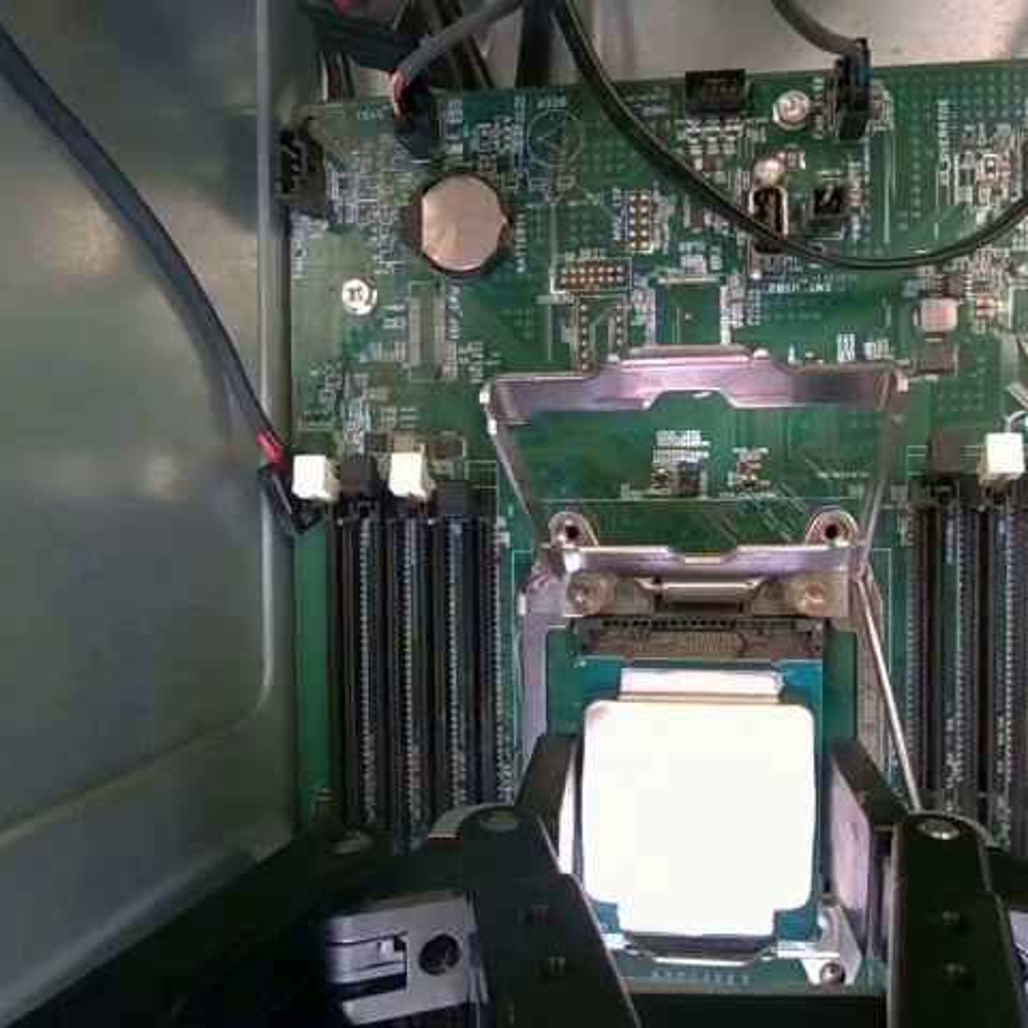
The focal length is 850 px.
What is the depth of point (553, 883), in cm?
9.1
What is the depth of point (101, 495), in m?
0.134
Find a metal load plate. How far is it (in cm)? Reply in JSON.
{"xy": [699, 382], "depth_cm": 12.1}
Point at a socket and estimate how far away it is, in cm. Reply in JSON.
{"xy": [686, 637], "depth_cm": 17.5}
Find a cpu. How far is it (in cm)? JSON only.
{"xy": [699, 814], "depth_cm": 14.0}
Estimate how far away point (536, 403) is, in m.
0.127
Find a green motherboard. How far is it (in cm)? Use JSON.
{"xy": [590, 298], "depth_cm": 18.1}
